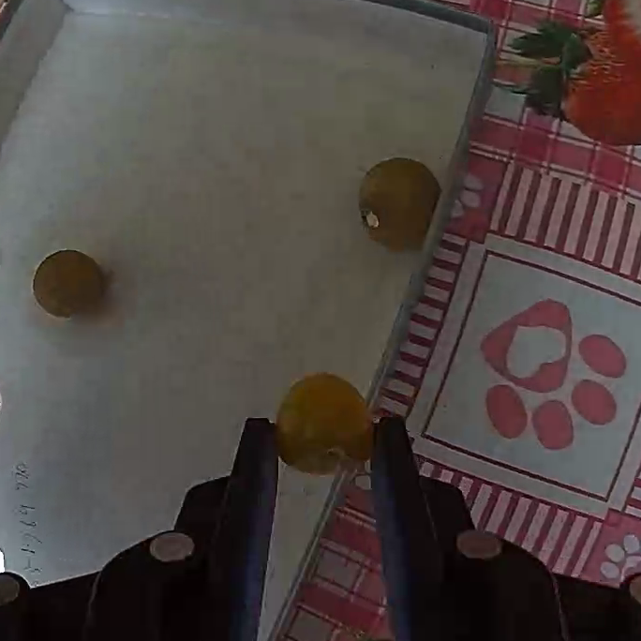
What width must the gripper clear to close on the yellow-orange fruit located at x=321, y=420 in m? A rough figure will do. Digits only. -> 0.02
